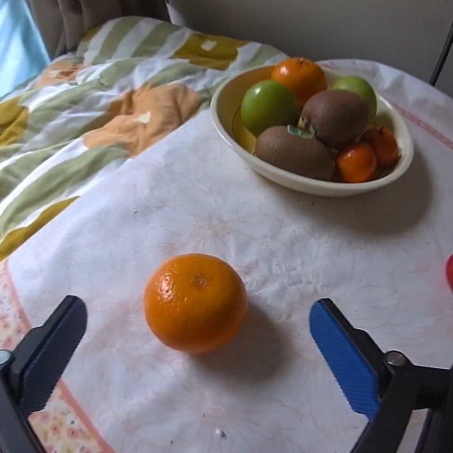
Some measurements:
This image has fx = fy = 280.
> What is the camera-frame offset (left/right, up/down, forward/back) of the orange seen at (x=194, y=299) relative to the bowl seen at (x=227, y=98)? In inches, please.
left: 1.2, down: 6.3, back: 4.8
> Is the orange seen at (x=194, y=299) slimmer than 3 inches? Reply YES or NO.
YES
